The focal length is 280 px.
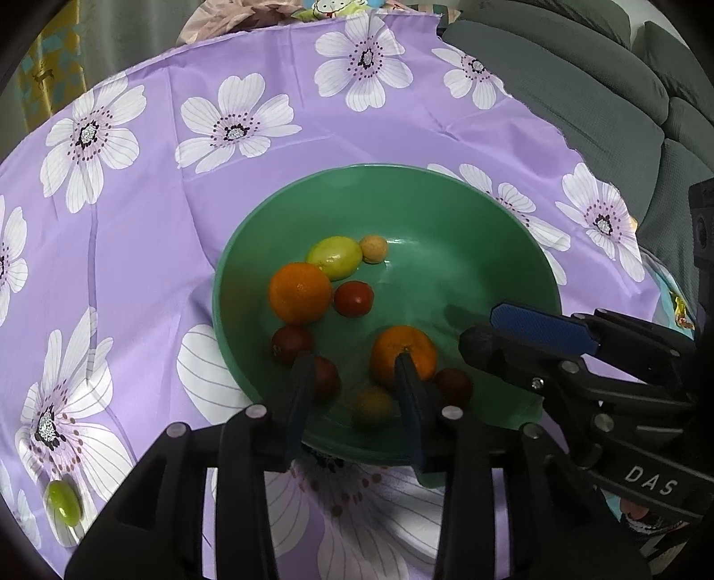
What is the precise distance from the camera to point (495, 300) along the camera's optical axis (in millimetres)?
191

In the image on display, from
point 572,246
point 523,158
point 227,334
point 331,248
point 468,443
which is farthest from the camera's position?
point 523,158

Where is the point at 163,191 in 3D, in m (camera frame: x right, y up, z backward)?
(-0.278, 0.145, -0.300)

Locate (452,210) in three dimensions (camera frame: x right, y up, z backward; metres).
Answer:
(0.075, 0.064, -0.201)

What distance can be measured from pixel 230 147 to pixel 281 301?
34.7 centimetres

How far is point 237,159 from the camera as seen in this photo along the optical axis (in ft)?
1.119

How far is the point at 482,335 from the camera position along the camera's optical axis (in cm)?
11.1

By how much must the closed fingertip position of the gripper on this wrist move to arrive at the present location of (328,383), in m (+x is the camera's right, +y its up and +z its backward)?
(-0.017, -0.018, -0.021)

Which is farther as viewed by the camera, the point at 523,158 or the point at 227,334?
the point at 523,158

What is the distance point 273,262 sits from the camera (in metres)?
0.185

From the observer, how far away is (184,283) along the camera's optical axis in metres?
0.194

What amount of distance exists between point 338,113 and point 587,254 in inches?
20.18

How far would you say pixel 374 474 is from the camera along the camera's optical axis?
0.136 m

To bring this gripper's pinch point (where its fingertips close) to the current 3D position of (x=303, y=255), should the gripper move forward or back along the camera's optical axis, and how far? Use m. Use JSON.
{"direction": "forward", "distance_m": 0.076}

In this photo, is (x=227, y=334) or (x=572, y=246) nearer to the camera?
(x=227, y=334)

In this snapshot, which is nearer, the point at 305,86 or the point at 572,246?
the point at 572,246

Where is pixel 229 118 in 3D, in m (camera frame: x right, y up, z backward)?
(-0.238, 0.323, -0.391)

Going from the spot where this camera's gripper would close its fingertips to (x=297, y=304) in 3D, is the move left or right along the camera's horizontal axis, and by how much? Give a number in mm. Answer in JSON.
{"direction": "left", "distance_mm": 38}

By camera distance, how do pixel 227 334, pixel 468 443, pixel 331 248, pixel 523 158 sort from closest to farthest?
pixel 468 443, pixel 227 334, pixel 331 248, pixel 523 158

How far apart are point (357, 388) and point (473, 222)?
0.150 m

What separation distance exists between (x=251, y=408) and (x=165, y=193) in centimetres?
36.8

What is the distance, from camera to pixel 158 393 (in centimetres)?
14.6

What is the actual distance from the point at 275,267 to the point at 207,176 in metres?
0.244

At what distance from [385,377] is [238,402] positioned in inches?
3.49

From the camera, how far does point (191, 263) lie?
22.6 centimetres

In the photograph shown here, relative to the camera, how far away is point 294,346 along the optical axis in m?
0.165

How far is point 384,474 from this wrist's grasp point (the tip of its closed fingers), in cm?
7.7
